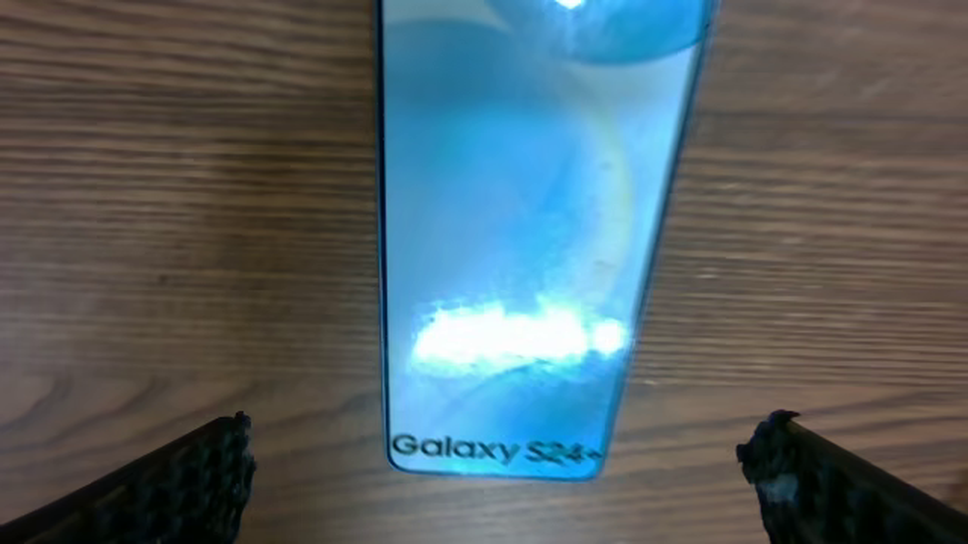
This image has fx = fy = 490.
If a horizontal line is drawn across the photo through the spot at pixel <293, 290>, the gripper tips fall below it.
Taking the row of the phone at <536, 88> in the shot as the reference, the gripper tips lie below it.
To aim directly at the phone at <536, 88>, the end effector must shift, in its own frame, up.
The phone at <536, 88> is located 0.08 m from the end effector's fingertips.
